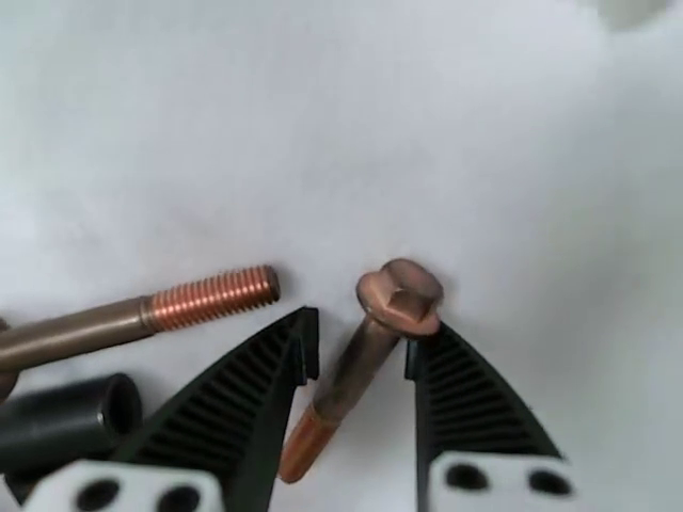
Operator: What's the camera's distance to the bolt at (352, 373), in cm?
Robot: 12.9 centimetres
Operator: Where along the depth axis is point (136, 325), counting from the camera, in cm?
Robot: 11.9 centimetres
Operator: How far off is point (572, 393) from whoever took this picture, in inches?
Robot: 5.7 inches
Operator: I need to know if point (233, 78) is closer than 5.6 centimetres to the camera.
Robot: No
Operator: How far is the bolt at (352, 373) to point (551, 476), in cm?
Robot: 6.1 centimetres
